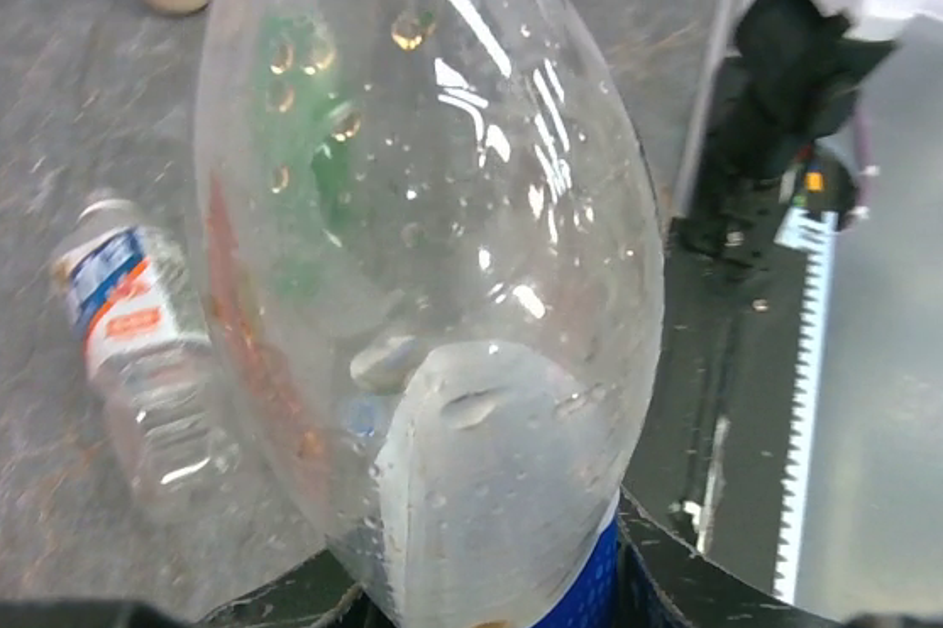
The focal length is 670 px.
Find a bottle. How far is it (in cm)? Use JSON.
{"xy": [432, 259], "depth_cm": 6.4}
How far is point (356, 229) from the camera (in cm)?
6.4
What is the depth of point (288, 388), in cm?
6.8
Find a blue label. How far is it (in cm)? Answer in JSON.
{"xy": [105, 268], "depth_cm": 34.0}
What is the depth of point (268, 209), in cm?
6.6
